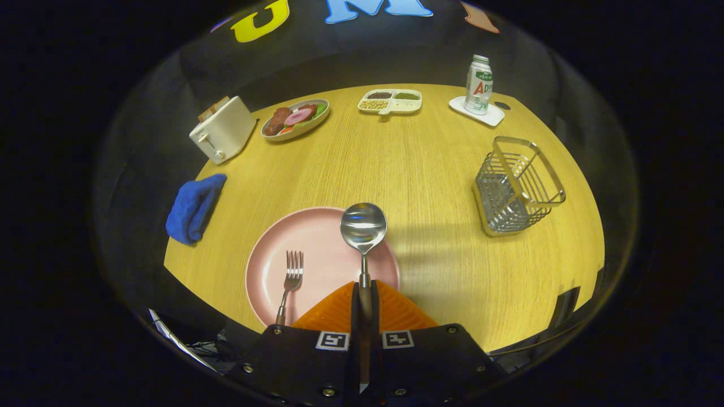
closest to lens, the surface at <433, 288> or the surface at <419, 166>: The surface at <433, 288>
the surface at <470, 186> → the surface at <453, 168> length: 1.8 inches
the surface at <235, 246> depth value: 9.7 inches
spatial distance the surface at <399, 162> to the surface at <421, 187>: 2.7 inches
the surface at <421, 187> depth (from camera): 10.2 inches
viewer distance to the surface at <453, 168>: 10.6 inches
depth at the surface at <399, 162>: 11.6 inches
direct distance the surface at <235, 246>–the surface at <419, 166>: 13.8 inches
